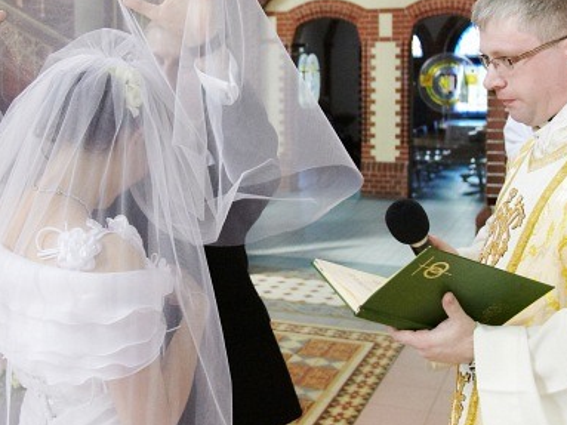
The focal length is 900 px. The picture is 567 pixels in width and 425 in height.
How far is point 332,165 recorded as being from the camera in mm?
2218

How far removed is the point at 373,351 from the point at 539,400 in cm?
431

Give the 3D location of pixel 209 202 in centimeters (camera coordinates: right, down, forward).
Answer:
(-17, -2, 208)

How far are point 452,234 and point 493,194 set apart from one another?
415 centimetres

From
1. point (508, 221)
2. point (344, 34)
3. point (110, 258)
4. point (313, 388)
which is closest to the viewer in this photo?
point (110, 258)

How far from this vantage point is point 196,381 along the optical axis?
2036 mm

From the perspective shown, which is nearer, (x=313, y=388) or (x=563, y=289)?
(x=563, y=289)

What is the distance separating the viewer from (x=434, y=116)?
21.5 meters

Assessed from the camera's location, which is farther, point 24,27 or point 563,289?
point 24,27

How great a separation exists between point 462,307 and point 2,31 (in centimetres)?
136

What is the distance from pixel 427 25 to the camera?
752 inches

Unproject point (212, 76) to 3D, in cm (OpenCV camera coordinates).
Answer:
(-17, -33, 215)

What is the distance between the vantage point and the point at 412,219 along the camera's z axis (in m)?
2.08

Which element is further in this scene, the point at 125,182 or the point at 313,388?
the point at 313,388

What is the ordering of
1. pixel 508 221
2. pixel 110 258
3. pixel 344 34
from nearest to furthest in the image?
pixel 110 258
pixel 508 221
pixel 344 34

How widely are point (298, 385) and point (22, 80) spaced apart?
3307 mm

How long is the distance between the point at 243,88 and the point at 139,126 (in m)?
0.35

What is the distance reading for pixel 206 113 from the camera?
2.16 metres

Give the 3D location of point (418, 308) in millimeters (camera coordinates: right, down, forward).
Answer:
(262, 189, 1831)

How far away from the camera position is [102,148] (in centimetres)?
190

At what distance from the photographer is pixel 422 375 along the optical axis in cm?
548

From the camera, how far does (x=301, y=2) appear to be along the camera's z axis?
14019 millimetres

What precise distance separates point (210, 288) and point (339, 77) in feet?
59.6
